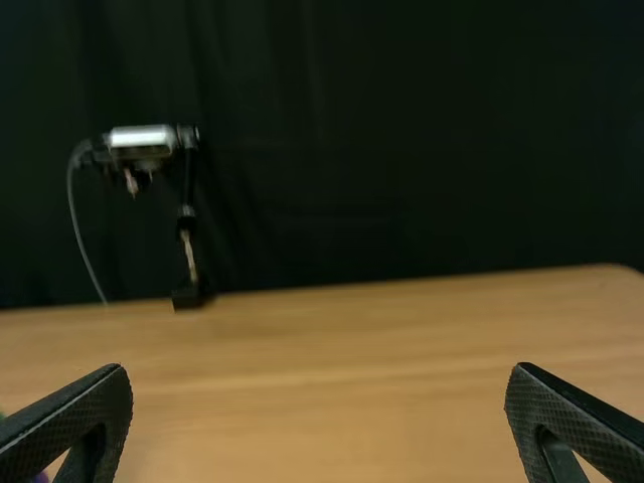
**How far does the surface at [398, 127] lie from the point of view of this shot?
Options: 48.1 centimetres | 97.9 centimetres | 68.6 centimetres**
68.6 centimetres

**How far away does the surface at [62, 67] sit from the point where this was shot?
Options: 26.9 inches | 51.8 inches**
26.9 inches

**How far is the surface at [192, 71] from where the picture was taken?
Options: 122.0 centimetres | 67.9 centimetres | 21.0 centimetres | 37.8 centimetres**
67.9 centimetres

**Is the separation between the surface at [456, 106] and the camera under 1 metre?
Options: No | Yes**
Yes

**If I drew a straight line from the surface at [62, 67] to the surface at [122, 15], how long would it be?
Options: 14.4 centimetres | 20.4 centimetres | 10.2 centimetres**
14.4 centimetres

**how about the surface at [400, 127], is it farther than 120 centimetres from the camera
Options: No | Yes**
No

